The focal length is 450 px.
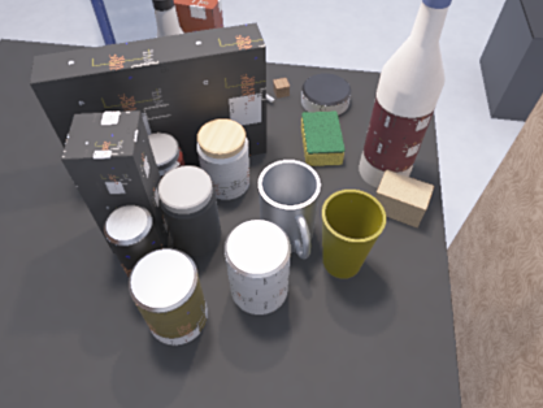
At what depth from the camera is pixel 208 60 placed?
1.825ft

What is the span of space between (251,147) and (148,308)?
32.9 cm

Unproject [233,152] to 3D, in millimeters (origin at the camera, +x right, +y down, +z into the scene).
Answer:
(-52, -69, 593)

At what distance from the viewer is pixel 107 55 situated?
21.68 inches

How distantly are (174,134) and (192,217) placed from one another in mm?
167

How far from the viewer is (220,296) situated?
0.585 meters

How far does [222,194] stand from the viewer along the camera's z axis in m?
0.656

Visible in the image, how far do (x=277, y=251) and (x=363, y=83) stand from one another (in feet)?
1.507

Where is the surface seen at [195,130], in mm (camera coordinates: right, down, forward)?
(-113, -108, 649)

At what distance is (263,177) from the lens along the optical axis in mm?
567

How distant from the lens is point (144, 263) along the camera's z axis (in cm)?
48.9

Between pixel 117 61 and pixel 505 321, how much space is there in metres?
0.843

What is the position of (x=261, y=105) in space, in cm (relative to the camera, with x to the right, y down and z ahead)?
(-1.5, -14.3, 64.2)

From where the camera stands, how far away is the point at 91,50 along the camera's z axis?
1.828 feet

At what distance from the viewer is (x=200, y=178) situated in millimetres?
547

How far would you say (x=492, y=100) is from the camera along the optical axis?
1688mm

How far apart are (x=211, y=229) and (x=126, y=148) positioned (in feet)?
0.545

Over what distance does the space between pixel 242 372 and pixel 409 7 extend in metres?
2.092
